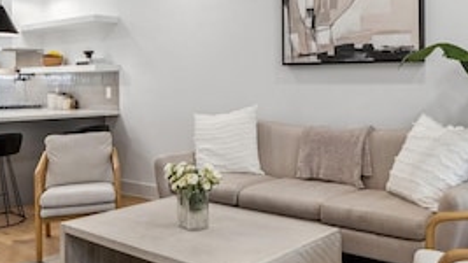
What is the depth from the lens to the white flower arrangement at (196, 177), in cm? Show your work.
Edges: (164, 177), (221, 174)
Physical size parallel to the image plane ~ 30.4 cm
Apparent size = sqrt((221 - 164)**2 + (177 - 174)**2) = 57 px
Focal length ~ 530 px
Depth = focal length * physical size / apparent size = 530 * 30.4 / 57 = 282.7 cm
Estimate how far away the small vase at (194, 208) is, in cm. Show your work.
Edges: (193, 190), (193, 231)
Physical size parallel to the image plane ~ 22.0 cm
Apparent size = 231 - 190 = 41 px
Depth = focal length * physical size / apparent size = 530 * 22.0 / 41 = 284.4 cm
